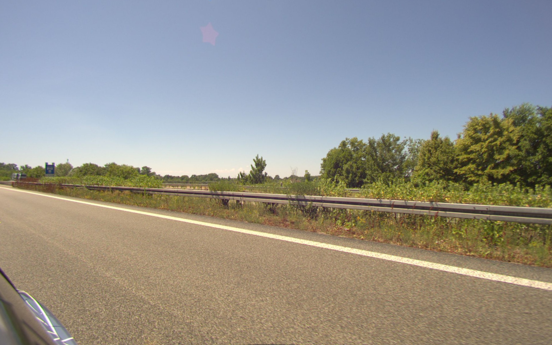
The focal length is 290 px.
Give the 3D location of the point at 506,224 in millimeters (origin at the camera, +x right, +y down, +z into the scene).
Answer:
(4986, 1081, 6084)

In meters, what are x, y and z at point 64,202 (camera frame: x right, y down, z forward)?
(-12.05, 1.74, 16.68)

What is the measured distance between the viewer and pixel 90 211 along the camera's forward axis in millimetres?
11974

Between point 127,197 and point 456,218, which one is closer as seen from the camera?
point 456,218

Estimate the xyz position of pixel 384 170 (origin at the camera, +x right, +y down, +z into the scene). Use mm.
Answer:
(12783, -60, 32502)

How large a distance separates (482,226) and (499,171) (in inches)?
887

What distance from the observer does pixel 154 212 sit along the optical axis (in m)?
11.4

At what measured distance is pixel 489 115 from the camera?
24938mm

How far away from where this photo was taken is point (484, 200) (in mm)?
6383

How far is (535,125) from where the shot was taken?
75.0 feet

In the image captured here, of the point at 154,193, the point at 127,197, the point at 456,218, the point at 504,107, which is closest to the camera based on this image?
the point at 456,218

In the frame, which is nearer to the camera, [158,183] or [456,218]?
[456,218]

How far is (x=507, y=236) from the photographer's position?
5656 mm

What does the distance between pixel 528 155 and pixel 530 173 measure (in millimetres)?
1477

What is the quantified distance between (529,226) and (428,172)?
78.5ft

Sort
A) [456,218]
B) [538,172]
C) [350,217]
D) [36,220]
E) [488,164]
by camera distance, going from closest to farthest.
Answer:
[456,218] < [350,217] < [36,220] < [538,172] < [488,164]

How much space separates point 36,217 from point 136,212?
135 inches

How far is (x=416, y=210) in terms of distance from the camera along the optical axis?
6828mm

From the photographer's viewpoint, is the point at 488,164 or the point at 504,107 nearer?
the point at 488,164

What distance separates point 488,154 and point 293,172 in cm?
2560

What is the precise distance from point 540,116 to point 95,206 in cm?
3250

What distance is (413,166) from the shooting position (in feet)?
108

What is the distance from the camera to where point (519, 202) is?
5909 mm
